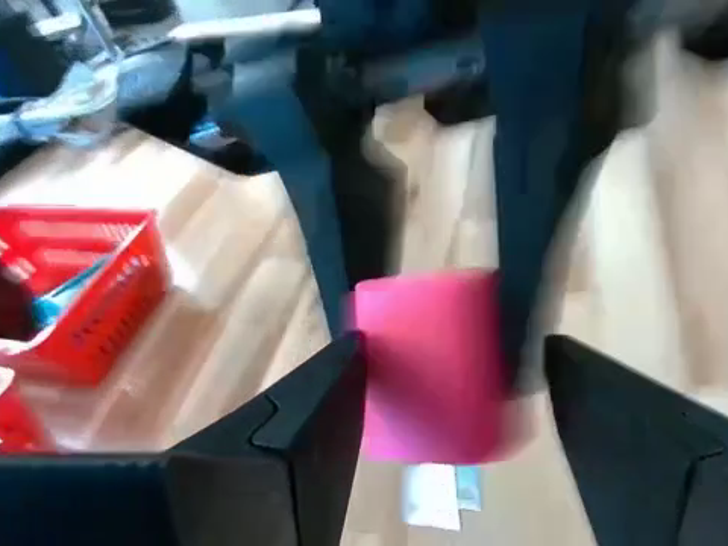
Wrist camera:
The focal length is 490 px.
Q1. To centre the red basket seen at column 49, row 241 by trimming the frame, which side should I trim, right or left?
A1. right

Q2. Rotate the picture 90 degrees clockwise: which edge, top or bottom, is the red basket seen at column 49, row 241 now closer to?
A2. top

